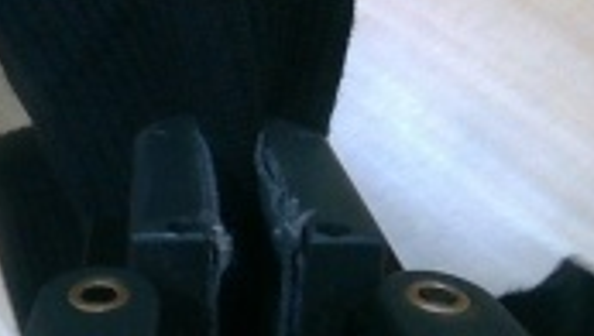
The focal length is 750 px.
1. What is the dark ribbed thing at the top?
Knitted fabric, possibly a sock
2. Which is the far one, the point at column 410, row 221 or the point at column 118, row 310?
The point at column 410, row 221
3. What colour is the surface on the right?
White, or very pale
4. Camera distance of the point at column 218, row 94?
Around 9.9 cm
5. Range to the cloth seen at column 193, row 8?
Around 9.7 cm
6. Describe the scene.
Two dark gripper fingers with worn inner edges reach in from the bottom, with a brassy ring on either side. Behind them is a dark ribbed fabric item, possibly a sock, lying on a pale surface. The picture is blurry.
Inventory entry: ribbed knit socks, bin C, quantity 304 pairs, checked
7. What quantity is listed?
304 pairs
